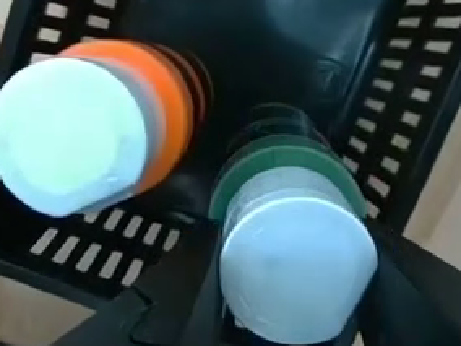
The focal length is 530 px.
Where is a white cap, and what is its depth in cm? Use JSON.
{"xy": [65, 117], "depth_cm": 8.2}
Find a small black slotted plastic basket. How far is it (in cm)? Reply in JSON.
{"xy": [336, 26], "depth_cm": 17.6}
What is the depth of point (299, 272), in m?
0.09
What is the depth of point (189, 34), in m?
0.18
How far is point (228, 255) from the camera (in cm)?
8.8
